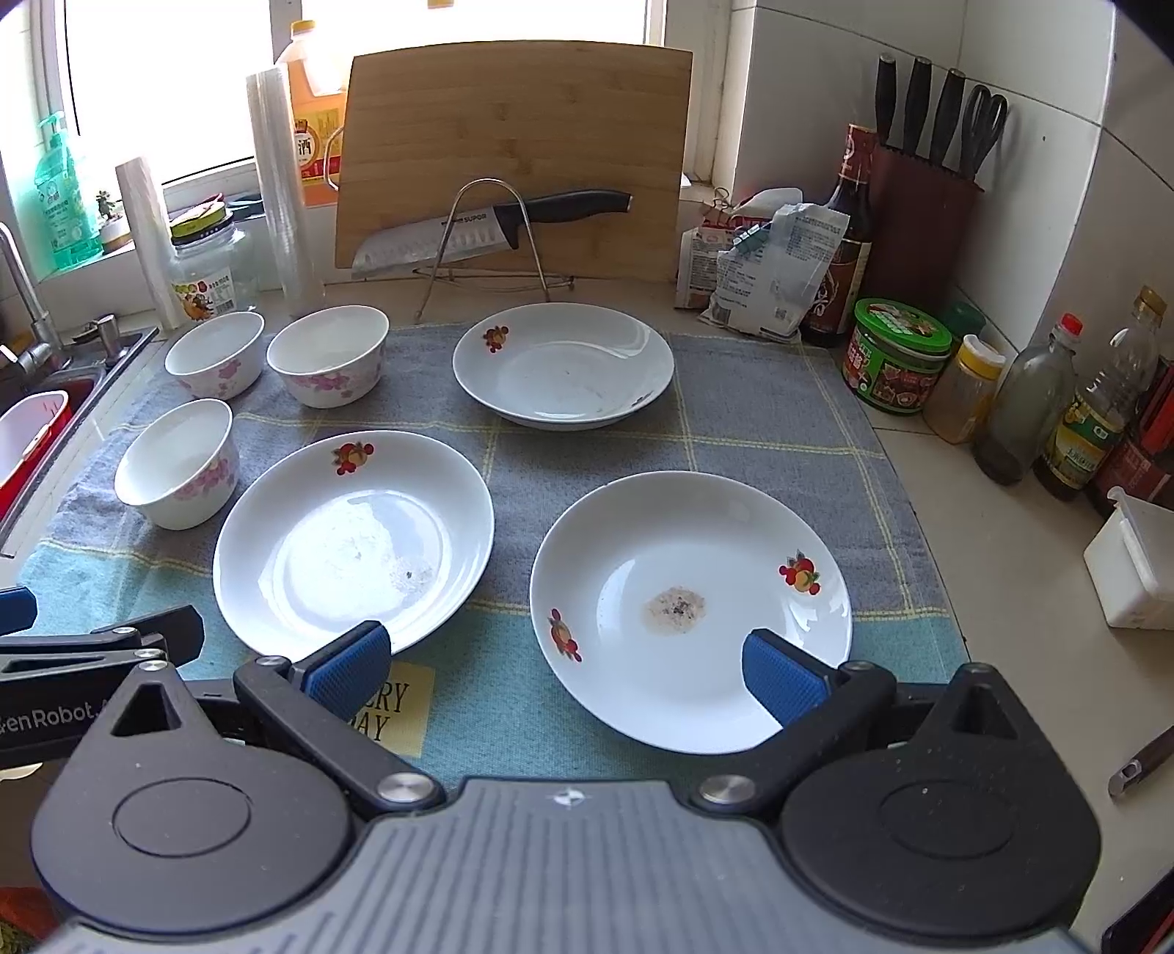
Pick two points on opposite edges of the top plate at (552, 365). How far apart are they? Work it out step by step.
Actual span ≈ 17.6 cm
Edge pixels: (453, 366), (673, 366)
Apparent span = 673 - 453 = 220 px
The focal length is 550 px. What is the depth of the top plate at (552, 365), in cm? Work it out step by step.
Distance = focal length * actual span / apparent span = 550 * 17.6 / 220 = 44.0 cm
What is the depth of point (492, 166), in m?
0.451
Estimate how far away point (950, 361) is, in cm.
40.9
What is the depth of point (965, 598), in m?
0.315
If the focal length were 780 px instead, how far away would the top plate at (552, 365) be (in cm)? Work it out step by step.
Distance = focal length * actual span / apparent span = 780 * 17.6 / 220 = 62.4 cm
